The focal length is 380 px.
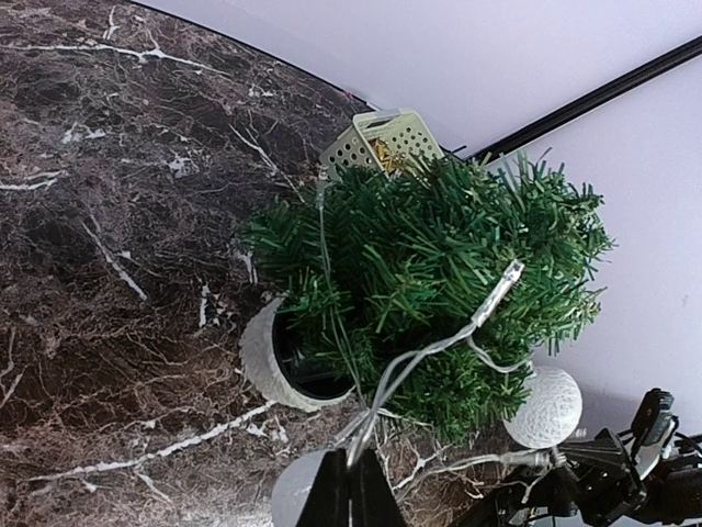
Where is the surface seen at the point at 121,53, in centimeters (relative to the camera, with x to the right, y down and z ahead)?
(-24.7, -23.7, 32.6)

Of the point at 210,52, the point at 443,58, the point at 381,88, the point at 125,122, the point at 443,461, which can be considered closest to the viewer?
the point at 125,122

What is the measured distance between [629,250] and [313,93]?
28.09 inches

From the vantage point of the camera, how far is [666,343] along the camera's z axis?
0.564 m

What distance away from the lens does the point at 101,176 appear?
0.282 meters

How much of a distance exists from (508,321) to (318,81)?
528 mm

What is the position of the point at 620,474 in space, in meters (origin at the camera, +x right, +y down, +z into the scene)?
(0.271, 0.204, 0.255)

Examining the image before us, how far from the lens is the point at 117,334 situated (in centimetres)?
25.6

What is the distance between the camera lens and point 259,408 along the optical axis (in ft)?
1.045

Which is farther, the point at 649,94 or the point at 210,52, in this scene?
the point at 649,94

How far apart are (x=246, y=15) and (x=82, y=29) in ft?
0.795

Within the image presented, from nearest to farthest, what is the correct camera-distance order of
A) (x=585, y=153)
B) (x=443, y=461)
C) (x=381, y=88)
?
(x=443, y=461)
(x=381, y=88)
(x=585, y=153)

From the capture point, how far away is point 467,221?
0.164m

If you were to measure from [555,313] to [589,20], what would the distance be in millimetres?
685

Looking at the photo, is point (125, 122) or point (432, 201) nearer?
point (432, 201)

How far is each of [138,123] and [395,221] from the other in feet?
0.968

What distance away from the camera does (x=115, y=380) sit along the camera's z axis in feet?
0.794

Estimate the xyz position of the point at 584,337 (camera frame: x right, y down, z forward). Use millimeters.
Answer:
(538, 162, 707)

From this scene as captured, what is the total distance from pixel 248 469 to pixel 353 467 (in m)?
0.256

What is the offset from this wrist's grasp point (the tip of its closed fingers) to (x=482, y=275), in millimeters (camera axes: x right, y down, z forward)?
(61, -49, 69)

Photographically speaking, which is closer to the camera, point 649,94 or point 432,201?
point 432,201

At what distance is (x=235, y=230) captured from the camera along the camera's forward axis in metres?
0.368

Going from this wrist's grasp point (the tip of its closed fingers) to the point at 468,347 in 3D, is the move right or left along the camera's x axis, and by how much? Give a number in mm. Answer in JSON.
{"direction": "right", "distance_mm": 59}

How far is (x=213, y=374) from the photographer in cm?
30.1

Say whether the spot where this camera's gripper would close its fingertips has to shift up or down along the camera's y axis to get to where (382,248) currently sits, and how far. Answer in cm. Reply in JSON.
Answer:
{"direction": "up", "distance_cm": 6.2}

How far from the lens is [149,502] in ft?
0.725

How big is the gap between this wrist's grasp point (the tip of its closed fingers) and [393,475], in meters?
0.364
